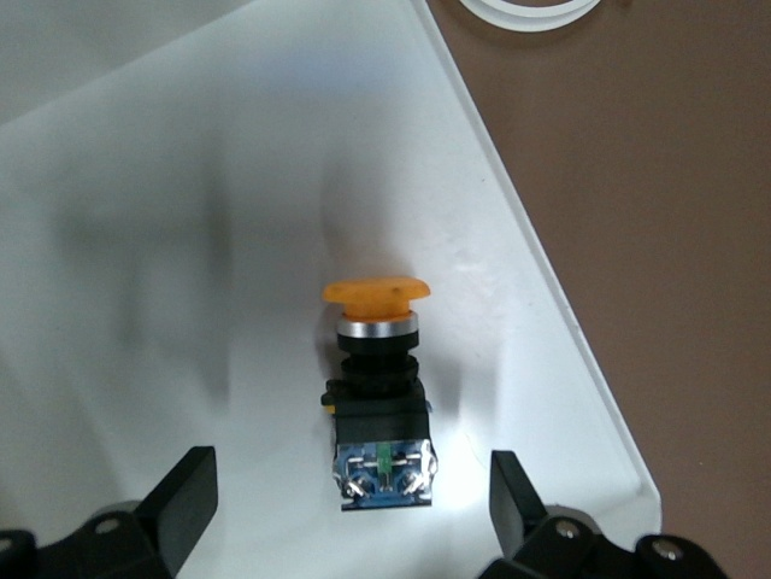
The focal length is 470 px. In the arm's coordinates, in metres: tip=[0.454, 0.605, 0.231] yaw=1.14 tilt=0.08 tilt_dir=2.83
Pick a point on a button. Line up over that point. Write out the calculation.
Button: pixel (376, 393)
Going straight down, the gripper lands at: (357, 461)
Offset right in the picture ≈ 0.008 m
Offset up in the picture ≈ 0.024 m
Picture right, in the arm's axes = (cos(yaw), sin(yaw)) = (cos(1.14), sin(1.14)) = (0.418, 0.909)
Picture up, in the arm's axes = (-sin(yaw), cos(yaw)) = (-0.909, 0.418)
Move = offset right * picture right + offset up * picture up = 0.008 * (0.418, 0.909) + 0.024 * (-0.909, 0.418) = (-0.018, 0.017) m
Target = tip + move = (0.454, 0.605) + (-0.018, 0.017) = (0.436, 0.622) m
Length of the move = sqrt((-0.018)^2 + 0.017^2) = 0.025 m
Lined up before moving (within 0.02 m)? 0.025 >= 0.02, so no
